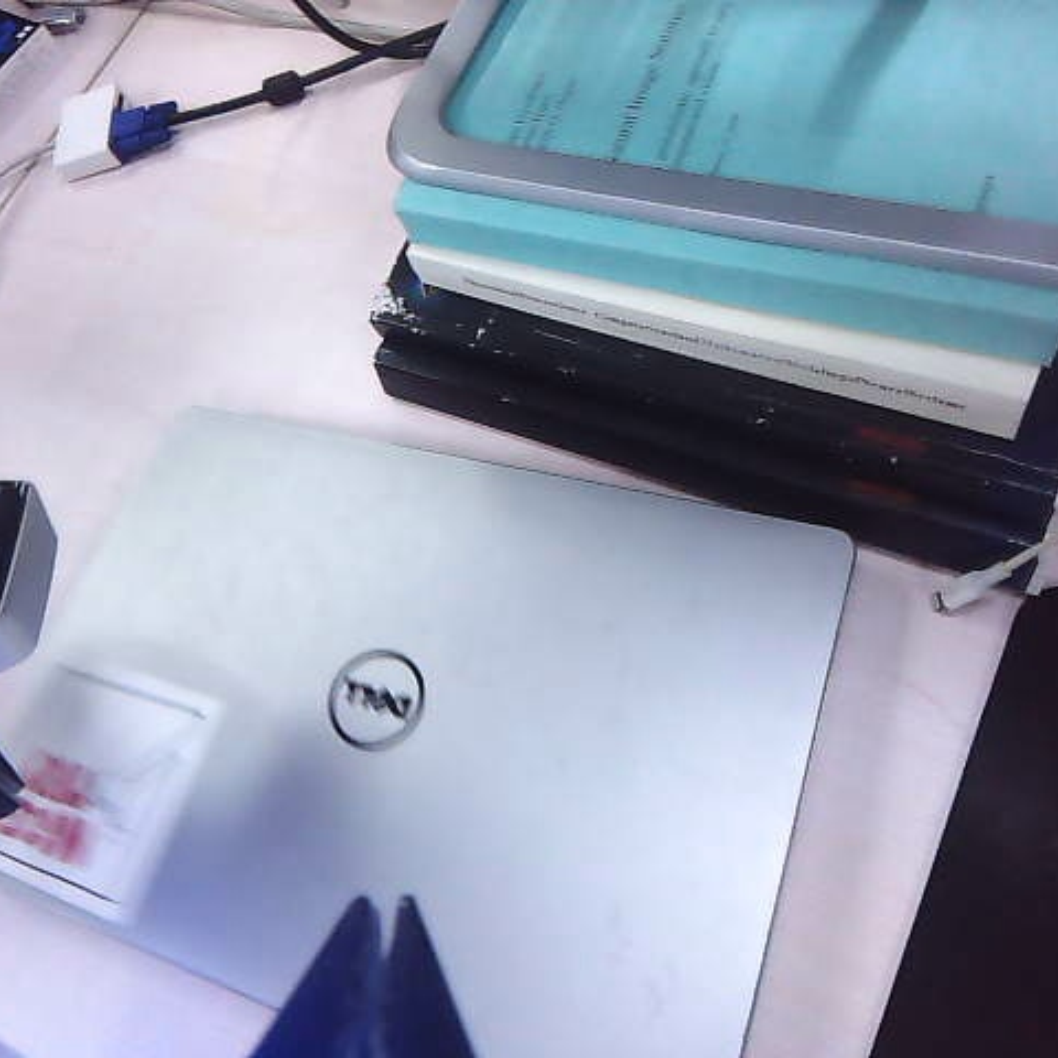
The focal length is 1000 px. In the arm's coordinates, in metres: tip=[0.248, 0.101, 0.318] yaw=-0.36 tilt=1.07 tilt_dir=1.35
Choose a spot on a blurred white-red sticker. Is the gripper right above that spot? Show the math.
Blurred white-red sticker: pixel (80, 787)
Spot straight below the gripper: (685, 1040)
Error right in the picture ~ -0.247 m
Error up in the picture ~ 0.093 m
Picture right, in the arm's axes = (cos(yaw), sin(yaw)) = (cos(-0.36), sin(-0.36)) = (0.936, -0.352)
Picture up, in the arm's axes = (-sin(yaw), cos(yaw)) = (0.352, 0.936)
Move = error right * picture right + error up * picture up = -0.247 * (0.936, -0.352) + 0.093 * (0.352, 0.936) = (-0.198, 0.174) m
Goal = tip + move = (0.248, 0.101) + (-0.198, 0.174) = (0.050, 0.275) m
Distance to move = sqrt((-0.198)**2 + 0.174**2) = 0.264 m
Lined up (within 0.02 m)? 0.264 >= 0.02, so no
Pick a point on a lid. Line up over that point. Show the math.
Lid: pixel (521, 752)
Spot straight below the gripper: (685, 1040)
Error right in the picture ~ -0.054 m
Error up in the picture ~ 0.096 m
Picture right, in the arm's axes = (cos(yaw), sin(yaw)) = (cos(-0.36), sin(-0.36)) = (0.936, -0.352)
Picture up, in the arm's axes = (-sin(yaw), cos(yaw)) = (0.352, 0.936)
Move = error right * picture right + error up * picture up = -0.054 * (0.936, -0.352) + 0.096 * (0.352, 0.936) = (-0.017, 0.109) m
Goal = tip + move = (0.248, 0.101) + (-0.017, 0.109) = (0.231, 0.210) m
Distance to move = sqrt((-0.017)**2 + 0.109**2) = 0.110 m
Lined up already (within 0.02 m)? 0.110 >= 0.02, so no
